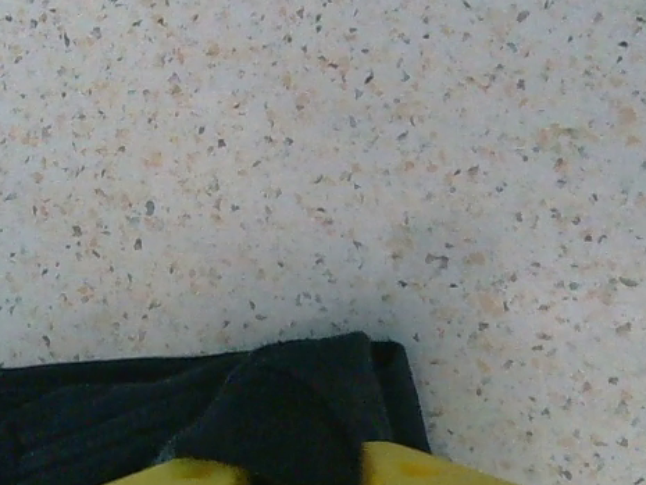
Operator: Please report the distance between the lens and pixel (224, 52). Answer in meters. Format: JSON
Robot: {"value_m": 0.159}
Operator: Need depth of pixel (524, 375) from the camera. Answer in meters. Format: JSON
Robot: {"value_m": 0.141}
Operator: What's the camera depth reading for pixel (361, 213)? Answer in meters. Format: JSON
Robot: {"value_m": 0.150}
Operator: Please determine how far apart pixel (291, 159) and pixel (543, 46) are. Answer in meters. Format: JSON
Robot: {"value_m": 0.071}
Operator: In terms of depth, which comes first from the camera: pixel (138, 270) or pixel (543, 46)? Format: JSON
Robot: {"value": "pixel (543, 46)"}
Operator: What is the depth value of pixel (291, 159)? Answer in meters. Format: JSON
Robot: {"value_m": 0.155}
Operator: please estimate depth for pixel (498, 13)
Answer in meters. Format: JSON
Robot: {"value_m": 0.144}
Operator: How far is it from pixel (524, 375) over to pixel (224, 52)? Answer in meters. Format: JSON
Robot: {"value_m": 0.122}
